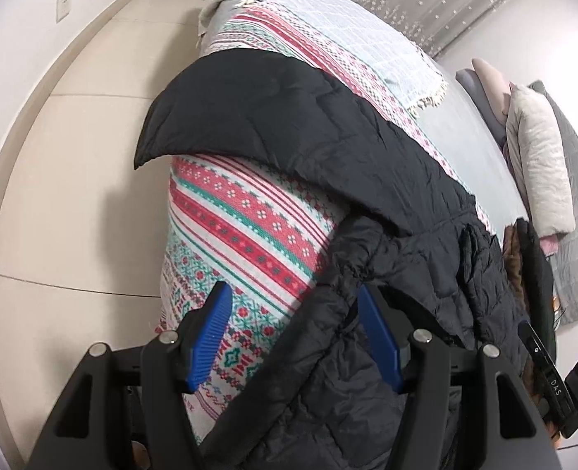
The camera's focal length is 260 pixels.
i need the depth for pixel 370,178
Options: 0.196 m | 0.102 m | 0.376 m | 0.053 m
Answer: 0.196 m
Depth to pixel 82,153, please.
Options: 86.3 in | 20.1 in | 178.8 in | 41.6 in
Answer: 20.1 in
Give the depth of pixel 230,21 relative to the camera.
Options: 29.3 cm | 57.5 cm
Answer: 29.3 cm
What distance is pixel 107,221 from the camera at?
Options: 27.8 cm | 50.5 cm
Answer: 50.5 cm
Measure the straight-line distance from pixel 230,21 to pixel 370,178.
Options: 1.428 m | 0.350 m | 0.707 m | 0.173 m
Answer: 0.350 m
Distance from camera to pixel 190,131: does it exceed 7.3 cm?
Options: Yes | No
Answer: Yes
